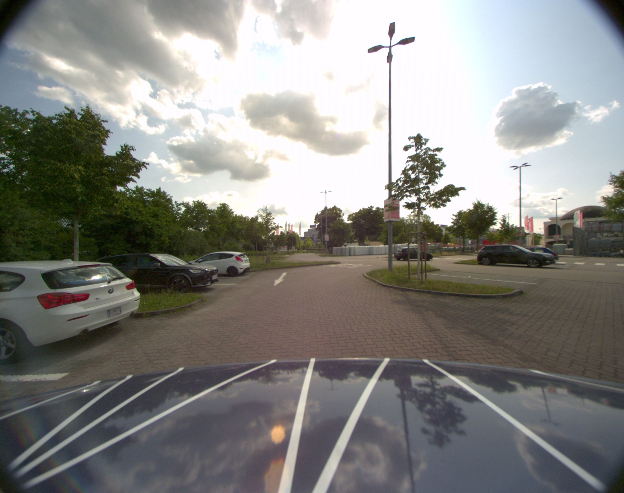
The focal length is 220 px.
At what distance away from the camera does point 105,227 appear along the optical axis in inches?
575

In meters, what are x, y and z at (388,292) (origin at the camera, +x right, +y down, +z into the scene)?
(2.70, 1.57, 7.87)

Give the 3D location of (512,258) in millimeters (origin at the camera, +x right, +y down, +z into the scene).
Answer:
(14295, 661, 15741)

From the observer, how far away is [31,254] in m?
10.8

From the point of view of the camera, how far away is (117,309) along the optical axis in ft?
13.5

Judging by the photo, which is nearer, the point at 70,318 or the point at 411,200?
the point at 70,318

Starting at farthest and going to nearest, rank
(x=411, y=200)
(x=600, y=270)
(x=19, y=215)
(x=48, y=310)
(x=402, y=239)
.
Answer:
(x=402, y=239) → (x=600, y=270) → (x=19, y=215) → (x=411, y=200) → (x=48, y=310)

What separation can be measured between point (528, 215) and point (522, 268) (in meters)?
80.2

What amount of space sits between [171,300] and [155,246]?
41.8ft

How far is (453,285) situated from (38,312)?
10.9 meters

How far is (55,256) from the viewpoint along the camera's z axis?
11.8 meters

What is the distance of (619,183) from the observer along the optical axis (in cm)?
5276

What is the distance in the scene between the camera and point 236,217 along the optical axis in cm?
6248

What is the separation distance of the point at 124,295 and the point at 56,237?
13.5 m

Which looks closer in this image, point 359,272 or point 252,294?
point 252,294

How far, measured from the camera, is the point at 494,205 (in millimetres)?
19235

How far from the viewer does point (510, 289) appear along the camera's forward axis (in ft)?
27.1

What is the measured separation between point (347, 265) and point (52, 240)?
18.3 meters

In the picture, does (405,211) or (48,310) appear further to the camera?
(405,211)

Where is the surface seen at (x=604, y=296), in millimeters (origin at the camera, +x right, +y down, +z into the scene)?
(9448, 1535, 7110)

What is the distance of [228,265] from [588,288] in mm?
15943

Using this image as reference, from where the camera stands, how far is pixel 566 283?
9383 millimetres

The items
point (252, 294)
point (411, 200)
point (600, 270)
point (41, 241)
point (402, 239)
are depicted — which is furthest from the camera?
point (402, 239)
